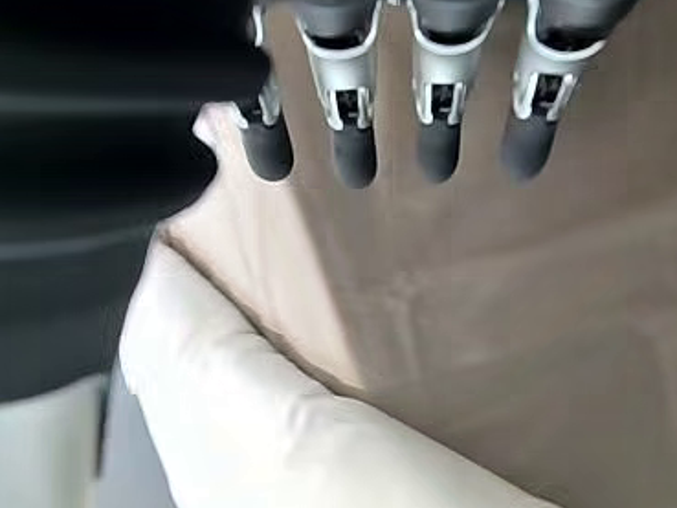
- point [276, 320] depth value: 42.8 centimetres
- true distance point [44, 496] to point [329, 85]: 11.9 centimetres
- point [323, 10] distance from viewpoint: 12.1 centimetres
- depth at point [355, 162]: 18.2 centimetres
